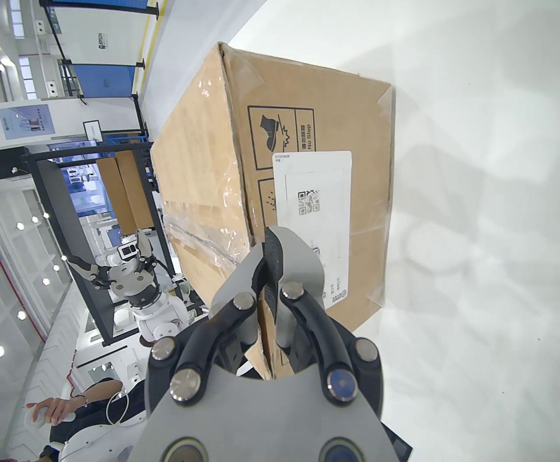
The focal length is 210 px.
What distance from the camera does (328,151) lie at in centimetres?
14.5

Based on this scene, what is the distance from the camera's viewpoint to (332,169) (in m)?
0.151

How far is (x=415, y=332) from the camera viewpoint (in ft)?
0.747

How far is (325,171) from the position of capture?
148 millimetres

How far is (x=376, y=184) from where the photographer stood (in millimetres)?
185

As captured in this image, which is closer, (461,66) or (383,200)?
(461,66)

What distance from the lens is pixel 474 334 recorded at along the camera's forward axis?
17.5 centimetres

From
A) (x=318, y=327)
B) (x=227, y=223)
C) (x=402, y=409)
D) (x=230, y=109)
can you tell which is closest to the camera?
(x=318, y=327)

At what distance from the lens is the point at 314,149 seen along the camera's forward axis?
0.138m

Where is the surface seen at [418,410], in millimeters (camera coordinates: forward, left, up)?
(251, -192, -222)

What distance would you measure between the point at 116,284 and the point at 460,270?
0.511 m

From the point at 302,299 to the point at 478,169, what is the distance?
0.562 feet

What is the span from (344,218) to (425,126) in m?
0.102

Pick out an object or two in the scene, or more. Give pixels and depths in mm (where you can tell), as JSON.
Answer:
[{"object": "white label", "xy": [312, 196], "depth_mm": 147}, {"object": "thin brown strip", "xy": [262, 337]}]

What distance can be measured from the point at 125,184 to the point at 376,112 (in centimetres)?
94.9

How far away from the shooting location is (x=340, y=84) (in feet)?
0.449

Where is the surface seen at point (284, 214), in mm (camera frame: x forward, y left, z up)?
(138, -10, 12)
